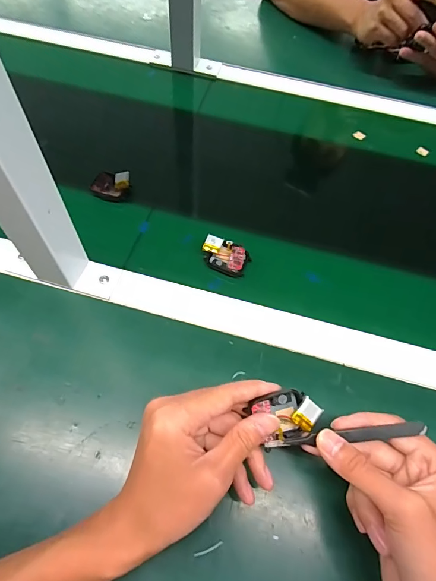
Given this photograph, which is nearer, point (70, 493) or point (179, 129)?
point (70, 493)

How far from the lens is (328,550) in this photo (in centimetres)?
27.3

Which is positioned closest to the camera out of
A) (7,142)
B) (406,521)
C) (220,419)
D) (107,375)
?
(406,521)

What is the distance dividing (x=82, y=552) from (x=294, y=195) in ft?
3.651

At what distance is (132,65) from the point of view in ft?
1.910

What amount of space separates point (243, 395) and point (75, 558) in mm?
145

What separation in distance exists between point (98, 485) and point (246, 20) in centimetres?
82.1

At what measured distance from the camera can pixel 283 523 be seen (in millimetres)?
283

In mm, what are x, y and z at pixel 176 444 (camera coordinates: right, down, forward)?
(-27, 100, 230)

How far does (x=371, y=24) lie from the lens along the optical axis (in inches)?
22.51

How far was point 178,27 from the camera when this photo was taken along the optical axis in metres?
0.535

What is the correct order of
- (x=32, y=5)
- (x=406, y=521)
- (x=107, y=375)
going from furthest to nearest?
(x=32, y=5)
(x=107, y=375)
(x=406, y=521)

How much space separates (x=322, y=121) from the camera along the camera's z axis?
99.4 cm

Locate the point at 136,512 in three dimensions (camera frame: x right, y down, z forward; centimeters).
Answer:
(-5.2, 14.2, 22.7)

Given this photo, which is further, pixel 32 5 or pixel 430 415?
pixel 32 5

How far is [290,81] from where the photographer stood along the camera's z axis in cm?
61.5

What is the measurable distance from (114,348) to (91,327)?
1.32 inches

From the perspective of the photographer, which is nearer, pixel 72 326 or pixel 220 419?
pixel 220 419

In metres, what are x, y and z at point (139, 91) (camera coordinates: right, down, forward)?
(-0.134, -0.343, 0.608)

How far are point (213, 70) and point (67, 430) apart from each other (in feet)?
1.915

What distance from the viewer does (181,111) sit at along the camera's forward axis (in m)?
0.669

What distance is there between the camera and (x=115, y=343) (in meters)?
0.346

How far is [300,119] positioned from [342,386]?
0.897 m
